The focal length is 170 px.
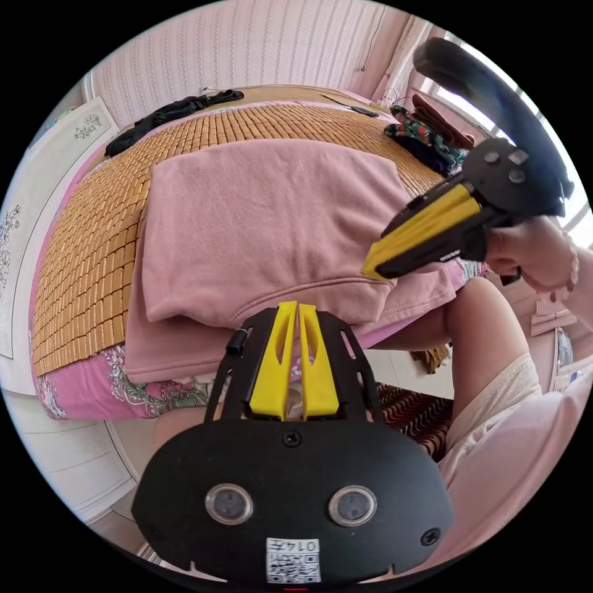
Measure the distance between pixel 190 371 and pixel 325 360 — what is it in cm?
14.9

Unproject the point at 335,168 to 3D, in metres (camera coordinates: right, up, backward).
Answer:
(0.051, 0.188, -0.199)

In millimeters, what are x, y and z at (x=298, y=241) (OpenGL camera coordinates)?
(-2, 64, -175)

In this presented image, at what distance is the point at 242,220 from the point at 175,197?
3.88 inches

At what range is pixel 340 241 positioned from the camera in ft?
0.593

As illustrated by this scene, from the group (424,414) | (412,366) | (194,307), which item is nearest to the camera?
(194,307)

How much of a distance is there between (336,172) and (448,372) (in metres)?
1.071

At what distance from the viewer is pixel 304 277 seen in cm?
16.8

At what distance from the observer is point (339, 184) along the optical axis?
0.198 meters

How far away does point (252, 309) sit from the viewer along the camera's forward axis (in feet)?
0.505

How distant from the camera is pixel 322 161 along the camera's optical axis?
0.650ft

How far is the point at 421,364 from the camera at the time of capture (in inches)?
27.43

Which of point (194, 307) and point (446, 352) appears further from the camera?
point (446, 352)

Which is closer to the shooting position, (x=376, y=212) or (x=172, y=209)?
(x=172, y=209)

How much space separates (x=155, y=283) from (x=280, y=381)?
0.160 m

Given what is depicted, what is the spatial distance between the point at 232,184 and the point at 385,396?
558 millimetres

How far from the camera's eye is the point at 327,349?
0.085 meters

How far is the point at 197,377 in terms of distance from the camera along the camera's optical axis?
0.160 meters

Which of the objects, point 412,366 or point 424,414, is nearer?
point 424,414

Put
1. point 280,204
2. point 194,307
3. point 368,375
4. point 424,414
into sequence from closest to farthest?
point 368,375
point 194,307
point 280,204
point 424,414

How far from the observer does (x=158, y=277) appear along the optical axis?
14.0cm

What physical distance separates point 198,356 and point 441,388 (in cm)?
106.9

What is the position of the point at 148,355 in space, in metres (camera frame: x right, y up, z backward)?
(-0.163, -0.057, -0.140)
